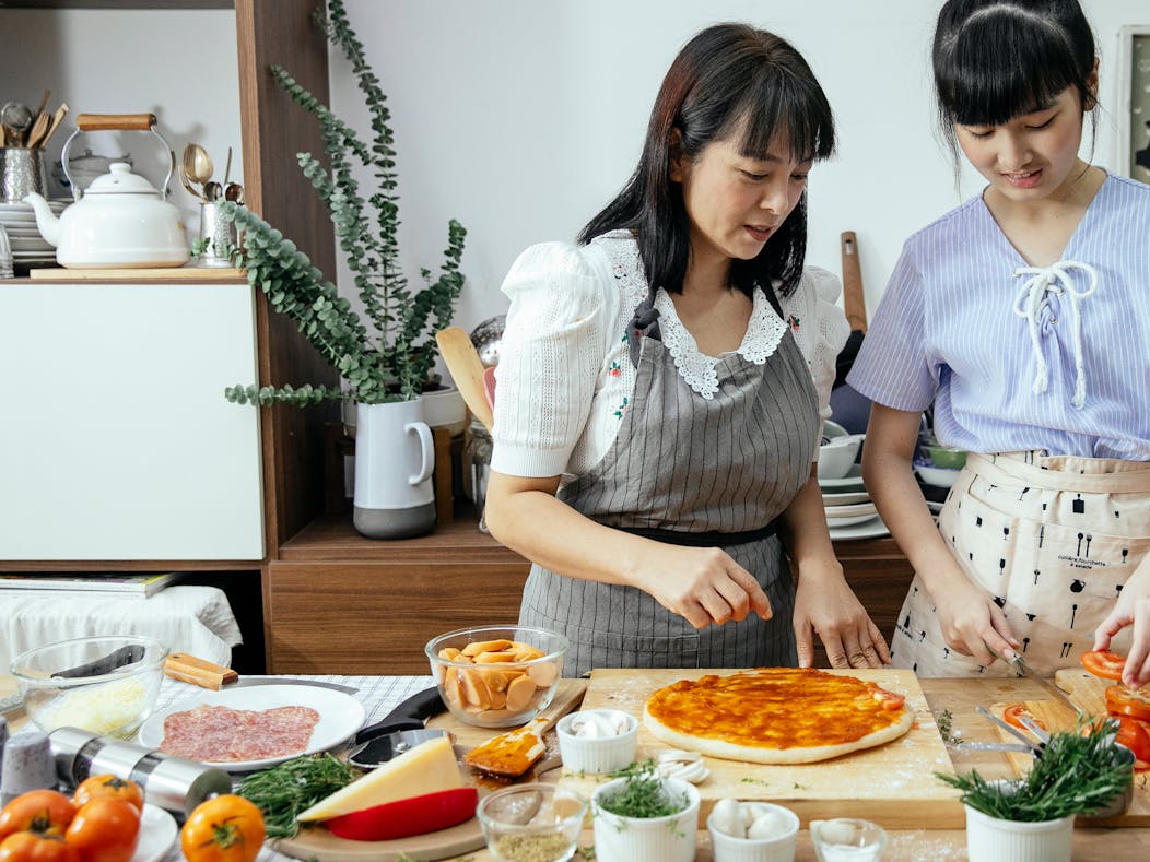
The white oval plate at 268,698 — depth? I need it in metres.
~1.83 m.
whats closer to the camera the white kettle at 115,214 or the cheese wedge at 395,781
The cheese wedge.
Give me the direct distance from the white oval plate at 268,698 to the pizza dough with tomato sauce at 775,716. I need it in metres.
~0.51 m.
